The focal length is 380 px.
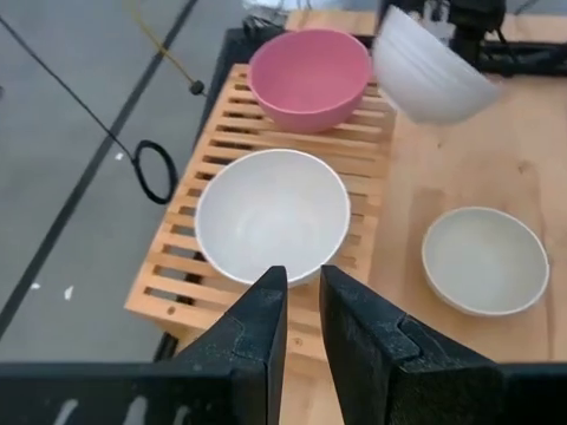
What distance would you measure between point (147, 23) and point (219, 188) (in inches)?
100.43

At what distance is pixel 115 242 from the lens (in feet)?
5.42

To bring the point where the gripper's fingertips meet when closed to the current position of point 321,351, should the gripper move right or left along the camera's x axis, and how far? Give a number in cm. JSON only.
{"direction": "right", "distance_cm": 2.9}

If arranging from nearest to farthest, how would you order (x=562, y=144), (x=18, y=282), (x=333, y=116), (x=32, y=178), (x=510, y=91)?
(x=333, y=116)
(x=562, y=144)
(x=510, y=91)
(x=18, y=282)
(x=32, y=178)

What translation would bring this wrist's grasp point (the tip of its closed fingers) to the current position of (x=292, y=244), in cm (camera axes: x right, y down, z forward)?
(0.1, 1.3, 28.7)

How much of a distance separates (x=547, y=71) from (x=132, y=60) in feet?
7.29

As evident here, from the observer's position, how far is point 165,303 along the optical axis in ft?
1.35

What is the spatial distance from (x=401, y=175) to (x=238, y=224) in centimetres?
35.8

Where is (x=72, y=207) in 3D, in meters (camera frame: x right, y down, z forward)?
(-1.003, -0.025, 1.789)

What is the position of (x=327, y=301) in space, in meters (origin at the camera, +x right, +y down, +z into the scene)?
(0.011, 0.022, 0.096)

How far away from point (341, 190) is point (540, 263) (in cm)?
30.4

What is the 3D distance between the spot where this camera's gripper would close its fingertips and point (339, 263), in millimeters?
306

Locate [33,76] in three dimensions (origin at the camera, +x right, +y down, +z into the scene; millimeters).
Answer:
(-1577, -860, 2366)

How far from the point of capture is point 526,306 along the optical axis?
462 mm

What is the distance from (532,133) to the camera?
65.8 centimetres

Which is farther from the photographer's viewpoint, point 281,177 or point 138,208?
point 138,208

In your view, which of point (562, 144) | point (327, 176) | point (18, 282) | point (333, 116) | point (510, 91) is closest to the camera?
point (327, 176)

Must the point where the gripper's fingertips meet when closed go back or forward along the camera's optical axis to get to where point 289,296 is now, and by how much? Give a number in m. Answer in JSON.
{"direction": "forward", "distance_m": 0.292}

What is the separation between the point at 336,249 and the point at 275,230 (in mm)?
92

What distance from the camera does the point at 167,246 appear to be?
452 millimetres

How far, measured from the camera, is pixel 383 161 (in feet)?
1.54

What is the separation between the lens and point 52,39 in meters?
2.54

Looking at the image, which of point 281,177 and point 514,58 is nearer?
point 281,177

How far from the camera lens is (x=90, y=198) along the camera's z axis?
5.903 feet

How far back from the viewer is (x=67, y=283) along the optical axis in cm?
158.2

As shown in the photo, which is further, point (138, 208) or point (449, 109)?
point (138, 208)

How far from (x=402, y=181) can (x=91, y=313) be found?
1.36 m
